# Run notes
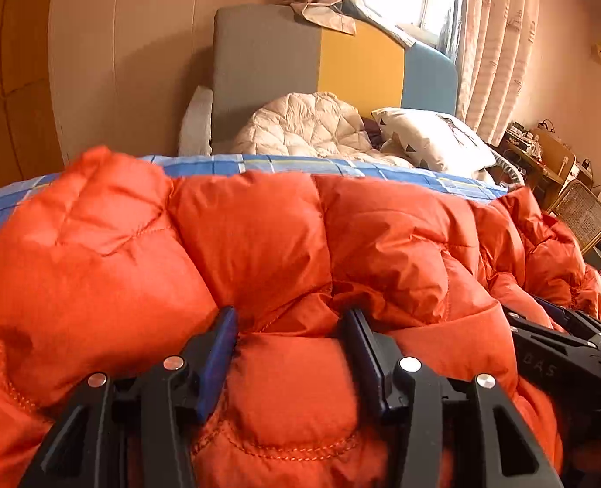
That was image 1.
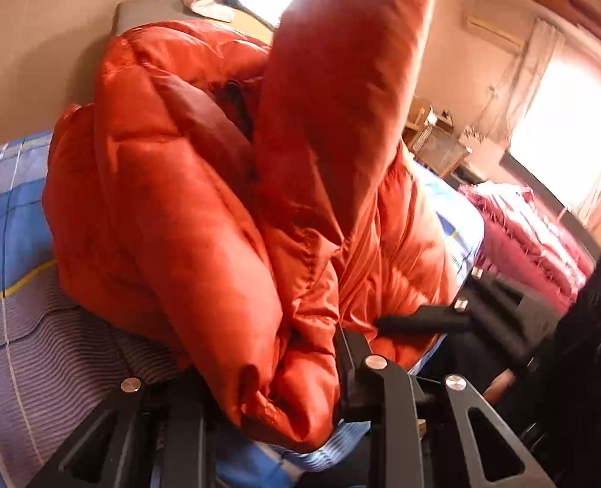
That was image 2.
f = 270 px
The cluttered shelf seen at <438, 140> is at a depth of 1.835 m.
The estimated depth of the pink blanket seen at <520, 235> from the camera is 0.799 m.
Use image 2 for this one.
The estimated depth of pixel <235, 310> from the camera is 0.067 m.
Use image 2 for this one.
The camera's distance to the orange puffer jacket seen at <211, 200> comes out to 0.071 m.
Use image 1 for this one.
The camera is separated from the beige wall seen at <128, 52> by 0.826 m.
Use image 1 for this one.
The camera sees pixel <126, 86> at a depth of 0.933 m.
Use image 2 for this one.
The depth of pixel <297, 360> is 0.077 m.
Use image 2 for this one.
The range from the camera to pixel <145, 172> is 0.064 m.
